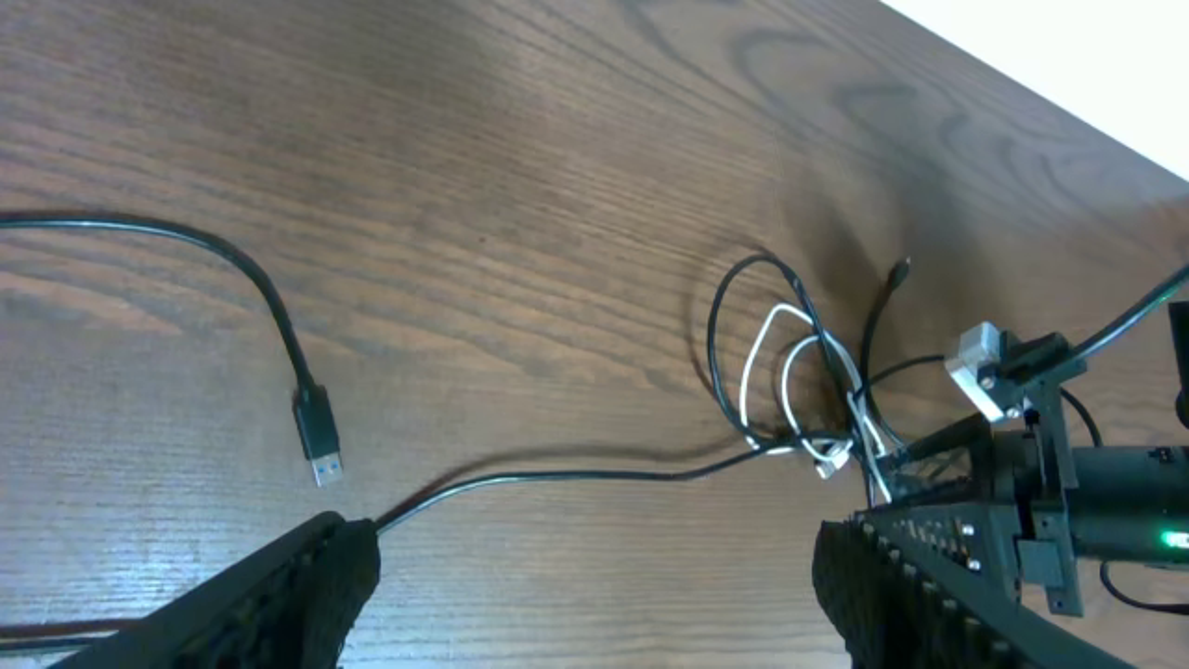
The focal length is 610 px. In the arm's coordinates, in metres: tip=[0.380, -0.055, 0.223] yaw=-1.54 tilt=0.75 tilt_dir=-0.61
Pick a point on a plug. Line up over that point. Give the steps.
Plug: at (320, 446)
Going straight down, the gripper lands at: (367, 451)
Offset right in the picture ≈ -0.022 m
Offset up in the picture ≈ 0.003 m
Picture right, in the arm's axes = (cos(yaw), sin(yaw)) = (cos(-1.54), sin(-1.54)) = (0.031, -1.000)
Picture up, in the arm's axes = (-sin(yaw), cos(yaw)) = (1.000, 0.031)
Move = offset right · picture right + offset up · picture up = -0.022 · (0.031, -1.000) + 0.003 · (1.000, 0.031) = (0.002, 0.022) m
Target = tip + move = (0.380, -0.055) + (0.002, 0.022) = (0.382, -0.033) m
Distance to move = √(0.002² + 0.022²) = 0.022 m
Lined up to begin with (within 0.02 m)? 0.022 ≥ 0.02, so no
